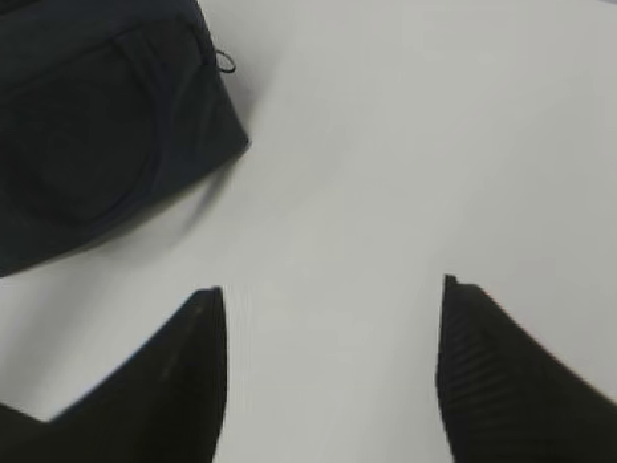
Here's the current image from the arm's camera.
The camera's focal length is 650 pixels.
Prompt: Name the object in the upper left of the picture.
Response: a dark fabric bag or pouch

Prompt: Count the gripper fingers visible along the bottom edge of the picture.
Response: two

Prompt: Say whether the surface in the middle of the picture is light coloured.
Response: Yes, the surface in the middle is a pale whitish grey.

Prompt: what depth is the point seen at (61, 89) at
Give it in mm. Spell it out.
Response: four hundred thirteen millimetres

